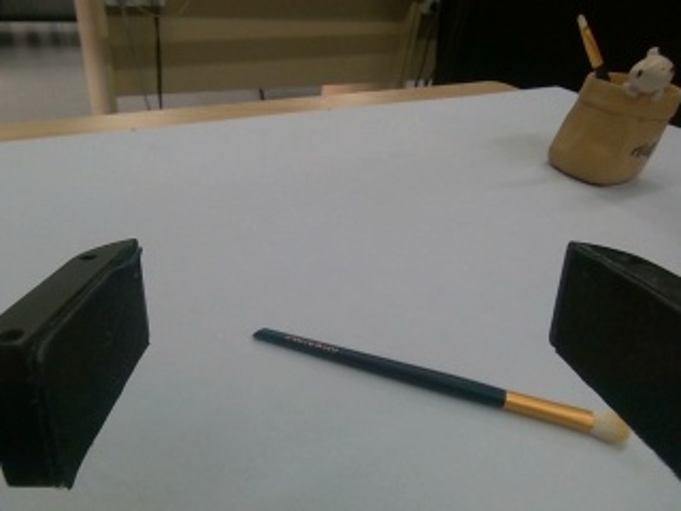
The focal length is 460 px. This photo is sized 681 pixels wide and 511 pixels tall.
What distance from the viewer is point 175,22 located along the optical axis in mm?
1402

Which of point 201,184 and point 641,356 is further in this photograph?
point 201,184

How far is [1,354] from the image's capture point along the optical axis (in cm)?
5.7

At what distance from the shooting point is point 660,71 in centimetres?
35.3

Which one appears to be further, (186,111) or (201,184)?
(186,111)

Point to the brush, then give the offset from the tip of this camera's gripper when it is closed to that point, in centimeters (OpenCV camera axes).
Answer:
(430, 382), offset (3.8, 4.6, 8.5)

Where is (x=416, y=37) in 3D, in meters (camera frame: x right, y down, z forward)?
(0.300, -0.880, 1.887)

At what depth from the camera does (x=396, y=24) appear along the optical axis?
1855 mm

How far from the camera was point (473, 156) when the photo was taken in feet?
1.406

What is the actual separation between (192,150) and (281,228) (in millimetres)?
130

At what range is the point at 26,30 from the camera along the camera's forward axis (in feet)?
10.639

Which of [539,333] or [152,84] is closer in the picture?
[539,333]

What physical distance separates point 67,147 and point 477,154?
0.346 m

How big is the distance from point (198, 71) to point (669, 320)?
166.6cm

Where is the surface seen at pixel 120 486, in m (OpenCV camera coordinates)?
(-0.072, 0.076, 0.145)

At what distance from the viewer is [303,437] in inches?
6.75

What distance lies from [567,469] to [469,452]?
3.7 cm

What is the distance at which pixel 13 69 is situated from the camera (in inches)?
99.61
